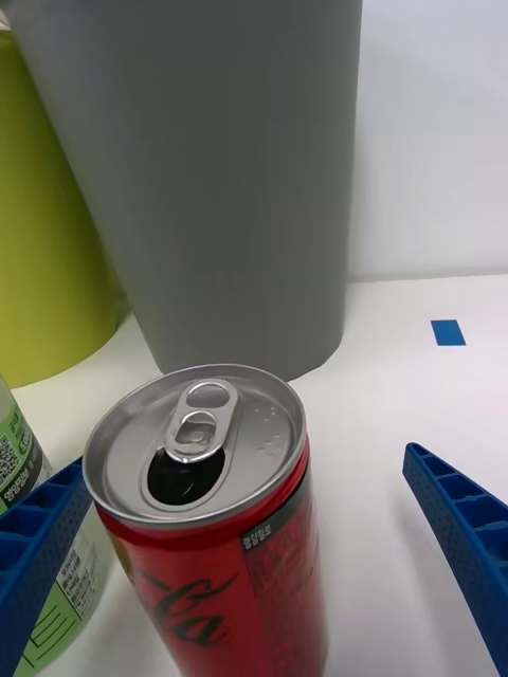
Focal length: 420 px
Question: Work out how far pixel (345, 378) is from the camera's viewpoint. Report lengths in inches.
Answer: Pixel (345, 378) sits about 11.0 in away.

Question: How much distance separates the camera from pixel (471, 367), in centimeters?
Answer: 26.7 cm from the camera.

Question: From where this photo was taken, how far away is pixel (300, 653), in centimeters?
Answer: Pixel (300, 653) sits about 11.6 cm away.

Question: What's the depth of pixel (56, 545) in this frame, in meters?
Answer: 0.110 m from the camera.

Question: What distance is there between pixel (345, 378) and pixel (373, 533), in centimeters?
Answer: 11.5 cm or so.

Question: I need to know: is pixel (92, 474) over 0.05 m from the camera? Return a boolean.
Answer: true

